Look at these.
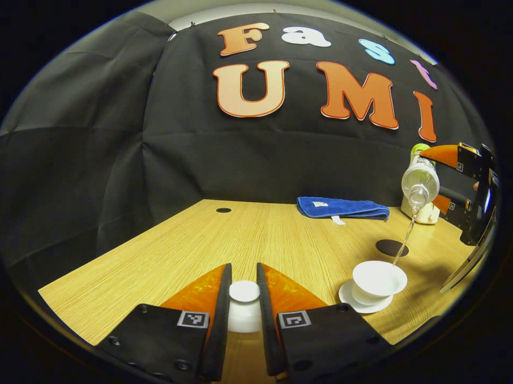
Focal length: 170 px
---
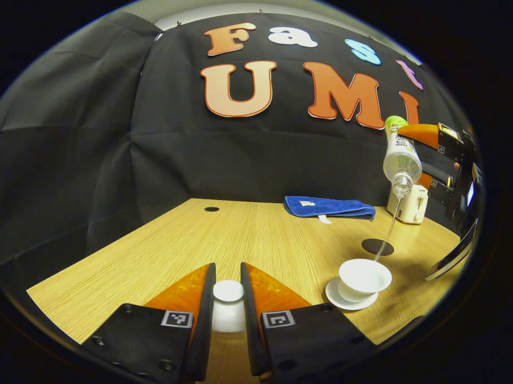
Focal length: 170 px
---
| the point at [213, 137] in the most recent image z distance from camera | 0.657m |
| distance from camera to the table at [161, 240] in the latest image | 0.357m |
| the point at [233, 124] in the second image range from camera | 0.640m |
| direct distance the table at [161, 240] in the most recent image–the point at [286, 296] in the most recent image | 0.370m |
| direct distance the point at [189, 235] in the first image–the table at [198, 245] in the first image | 0.067m |
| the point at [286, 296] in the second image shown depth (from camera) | 0.092m |
